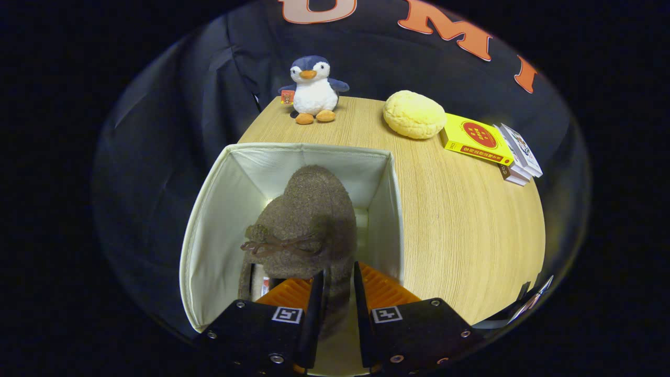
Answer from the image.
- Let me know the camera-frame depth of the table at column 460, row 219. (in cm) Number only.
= 31.4
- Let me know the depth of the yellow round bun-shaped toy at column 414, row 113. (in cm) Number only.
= 34.4
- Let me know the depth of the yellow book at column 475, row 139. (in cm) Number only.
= 38.4
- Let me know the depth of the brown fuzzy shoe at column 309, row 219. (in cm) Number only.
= 14.8
